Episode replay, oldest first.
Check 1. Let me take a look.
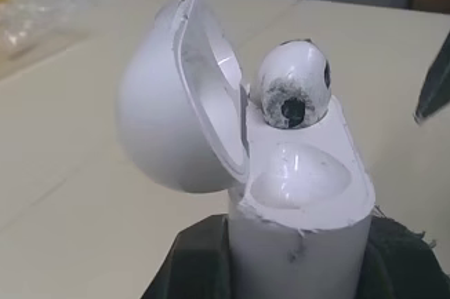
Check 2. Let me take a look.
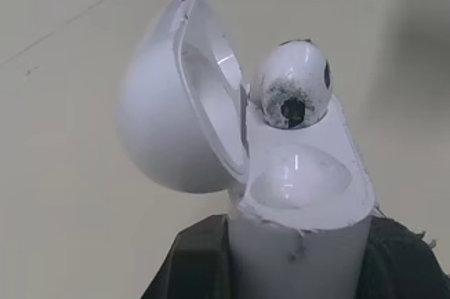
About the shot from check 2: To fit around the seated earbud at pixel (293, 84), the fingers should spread 0.5 inches.
